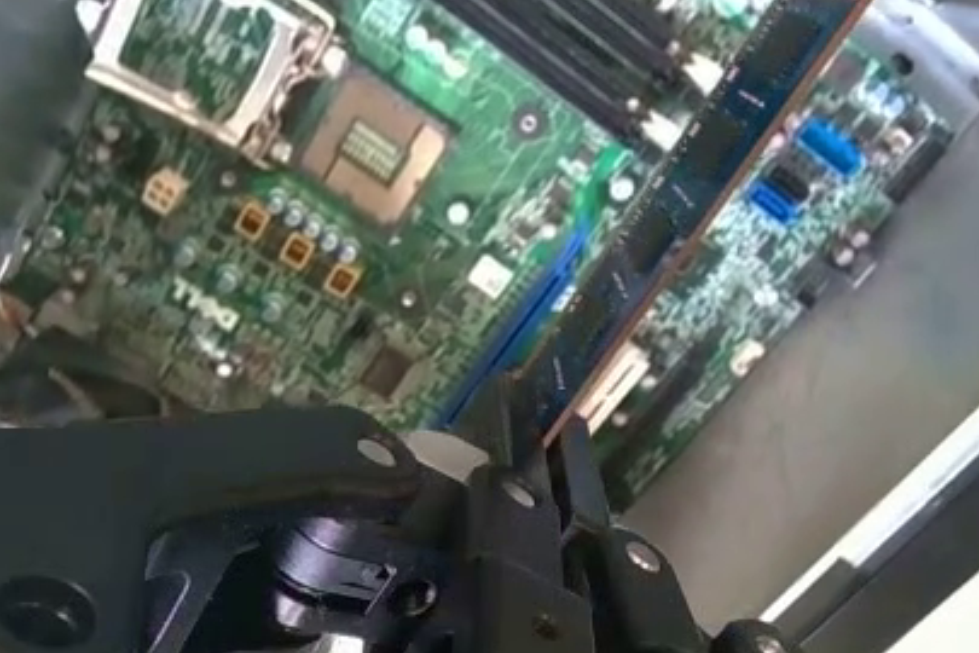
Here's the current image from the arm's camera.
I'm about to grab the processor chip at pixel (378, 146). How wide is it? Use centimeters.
3.9 centimeters
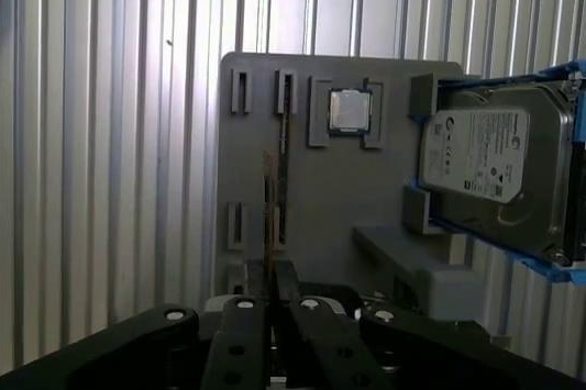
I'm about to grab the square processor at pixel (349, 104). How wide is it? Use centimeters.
3.4 centimeters
